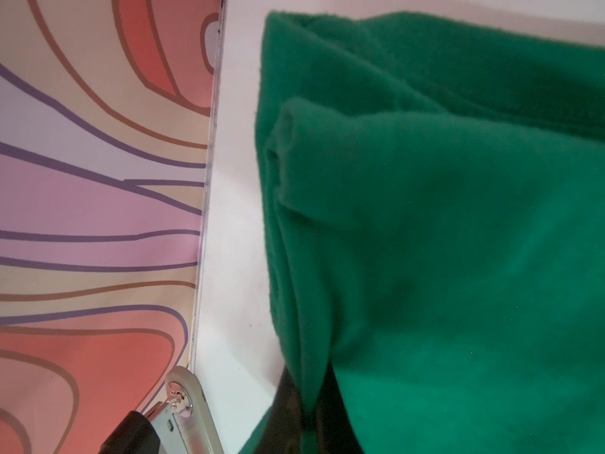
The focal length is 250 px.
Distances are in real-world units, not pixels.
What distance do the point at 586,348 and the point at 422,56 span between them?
0.317 ft

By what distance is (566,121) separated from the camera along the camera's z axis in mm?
70

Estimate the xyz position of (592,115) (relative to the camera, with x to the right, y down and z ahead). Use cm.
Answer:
(7.9, -2.8, 6.8)

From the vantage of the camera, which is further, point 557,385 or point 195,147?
point 195,147

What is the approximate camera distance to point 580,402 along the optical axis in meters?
0.078

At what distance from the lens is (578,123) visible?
0.069 metres

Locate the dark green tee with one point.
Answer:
[470, 255]

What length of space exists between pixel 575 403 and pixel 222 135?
0.586 feet

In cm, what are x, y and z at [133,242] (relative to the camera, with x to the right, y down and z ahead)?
(-12.2, 1.1, 18.4)

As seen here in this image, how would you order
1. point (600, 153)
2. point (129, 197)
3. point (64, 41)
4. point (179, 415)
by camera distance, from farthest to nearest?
1. point (179, 415)
2. point (129, 197)
3. point (64, 41)
4. point (600, 153)

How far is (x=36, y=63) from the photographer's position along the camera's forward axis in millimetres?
115

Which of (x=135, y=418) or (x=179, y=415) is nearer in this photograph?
(x=135, y=418)

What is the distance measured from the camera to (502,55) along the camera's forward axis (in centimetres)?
7.5

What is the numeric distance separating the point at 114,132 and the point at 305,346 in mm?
158

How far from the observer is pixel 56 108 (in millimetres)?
126

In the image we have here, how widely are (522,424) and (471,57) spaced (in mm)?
116

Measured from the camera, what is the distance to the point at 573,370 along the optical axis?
77 mm

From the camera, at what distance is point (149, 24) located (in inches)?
5.69
